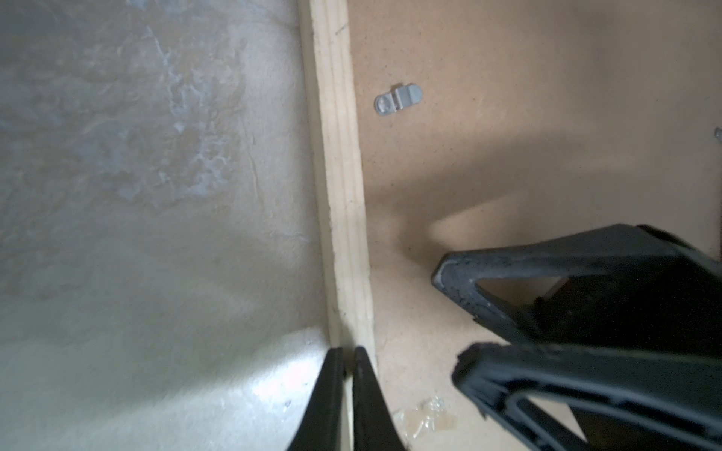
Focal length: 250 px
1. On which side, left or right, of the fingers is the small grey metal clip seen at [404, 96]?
Easy: right.
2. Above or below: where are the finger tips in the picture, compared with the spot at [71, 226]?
In the picture, the finger tips are below the spot at [71, 226].
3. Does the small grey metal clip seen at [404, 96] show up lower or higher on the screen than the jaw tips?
In the picture, the small grey metal clip seen at [404, 96] appears higher than the jaw tips.
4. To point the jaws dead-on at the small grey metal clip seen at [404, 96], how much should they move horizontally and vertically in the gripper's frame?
You'd move 0.028 meters right and 0.083 meters up.
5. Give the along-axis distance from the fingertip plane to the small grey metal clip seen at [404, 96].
About 0.066 meters.
